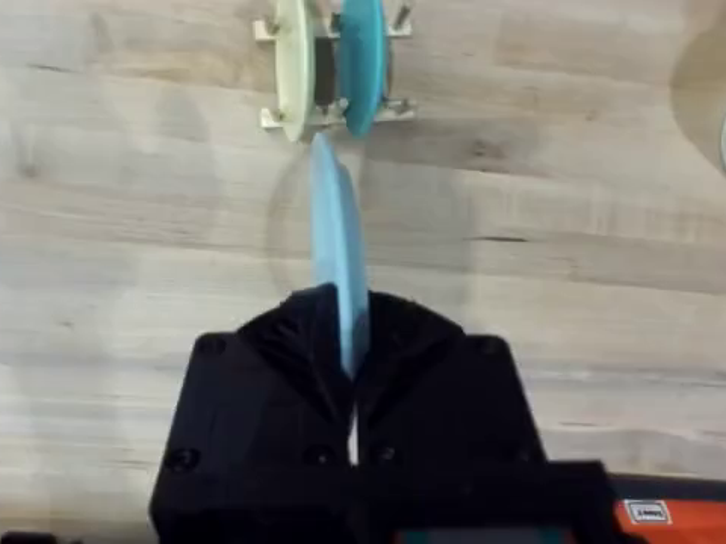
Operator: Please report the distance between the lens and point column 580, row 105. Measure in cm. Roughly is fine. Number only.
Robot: 49
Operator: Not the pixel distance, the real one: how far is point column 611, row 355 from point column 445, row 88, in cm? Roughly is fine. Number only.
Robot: 29
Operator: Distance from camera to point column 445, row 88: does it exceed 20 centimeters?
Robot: Yes.
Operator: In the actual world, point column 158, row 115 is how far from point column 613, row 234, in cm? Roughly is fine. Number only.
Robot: 41
